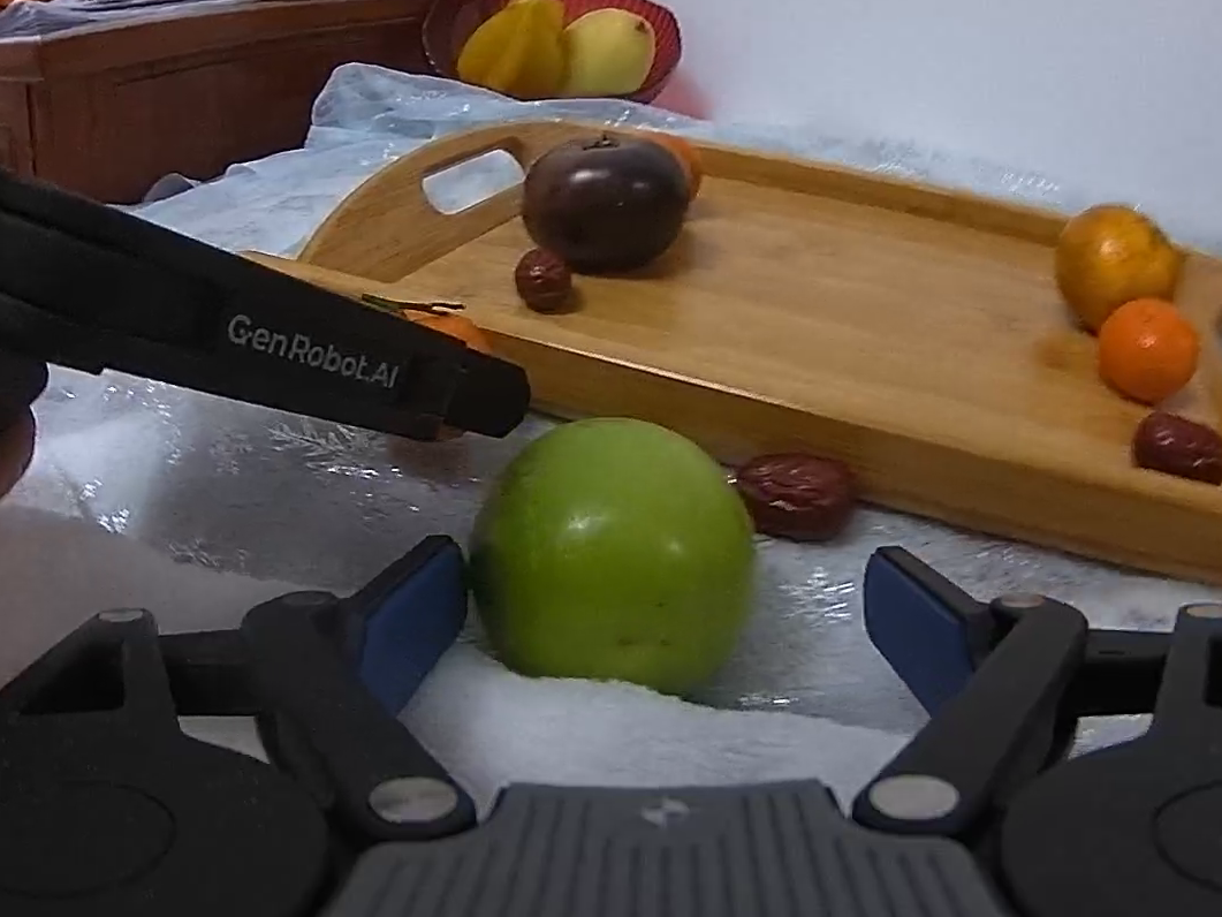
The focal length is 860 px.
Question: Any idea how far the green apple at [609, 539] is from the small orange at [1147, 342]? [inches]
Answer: 8.3in

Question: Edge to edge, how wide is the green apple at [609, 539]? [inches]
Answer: 1.8in

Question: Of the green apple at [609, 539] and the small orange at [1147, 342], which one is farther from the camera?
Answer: the small orange

